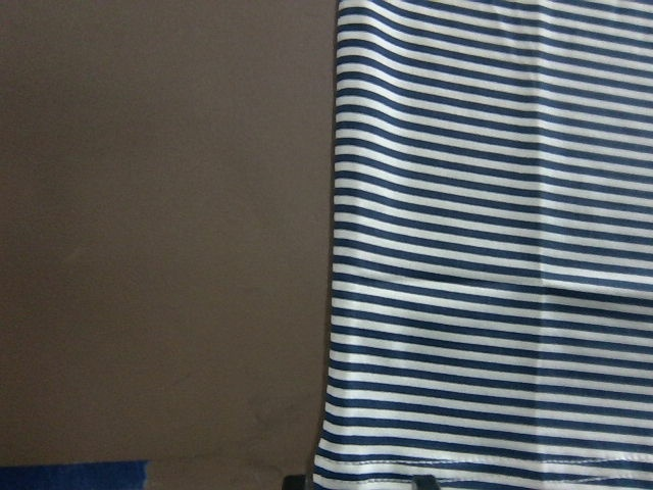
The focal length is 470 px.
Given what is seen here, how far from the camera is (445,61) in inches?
7.65

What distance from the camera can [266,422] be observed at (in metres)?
0.177

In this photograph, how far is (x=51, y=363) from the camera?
17.1 centimetres

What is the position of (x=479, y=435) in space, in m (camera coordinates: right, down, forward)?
(0.059, 0.073, 0.184)

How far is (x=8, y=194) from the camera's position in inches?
6.83

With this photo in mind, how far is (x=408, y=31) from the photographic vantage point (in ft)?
0.634

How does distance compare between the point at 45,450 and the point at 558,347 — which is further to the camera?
the point at 558,347

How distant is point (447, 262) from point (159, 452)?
0.129 meters

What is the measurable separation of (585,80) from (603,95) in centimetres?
1.0

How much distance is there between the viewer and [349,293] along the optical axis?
0.596ft

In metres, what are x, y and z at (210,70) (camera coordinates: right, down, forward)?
(-0.045, -0.069, 0.184)

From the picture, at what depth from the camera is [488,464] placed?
0.183 meters

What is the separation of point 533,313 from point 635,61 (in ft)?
0.385

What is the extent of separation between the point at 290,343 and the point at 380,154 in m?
0.081

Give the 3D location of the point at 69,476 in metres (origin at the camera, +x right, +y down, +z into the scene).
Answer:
(-0.092, 0.082, 0.169)

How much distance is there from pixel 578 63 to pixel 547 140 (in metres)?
0.037

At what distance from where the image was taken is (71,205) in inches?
6.92

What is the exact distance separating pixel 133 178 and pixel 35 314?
2.39 inches

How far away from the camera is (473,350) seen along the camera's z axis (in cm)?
18.6
